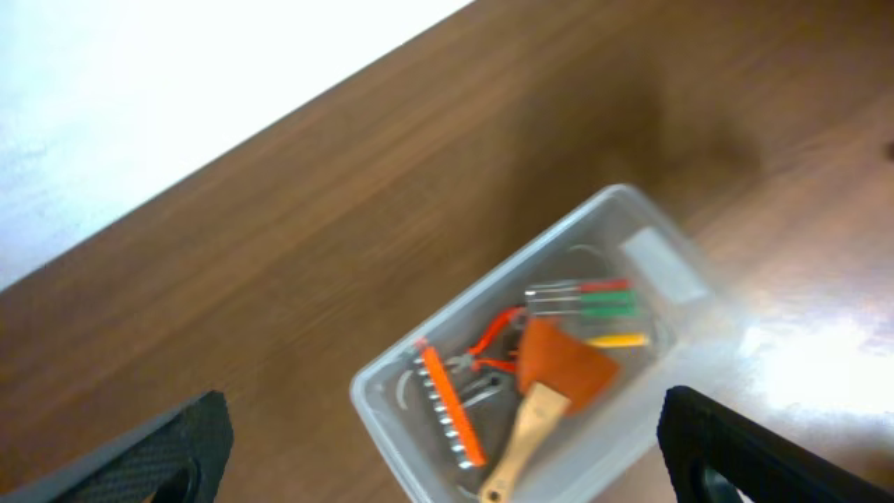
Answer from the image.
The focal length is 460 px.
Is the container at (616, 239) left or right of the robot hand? The answer is right.
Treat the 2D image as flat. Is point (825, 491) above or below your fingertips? Point (825, 491) appears below the fingertips in the 2D image.
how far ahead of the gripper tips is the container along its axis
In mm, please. Looks like 360 millimetres.
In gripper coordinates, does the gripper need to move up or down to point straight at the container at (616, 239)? The gripper should go down.
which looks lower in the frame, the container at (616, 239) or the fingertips The fingertips are lower in the frame.
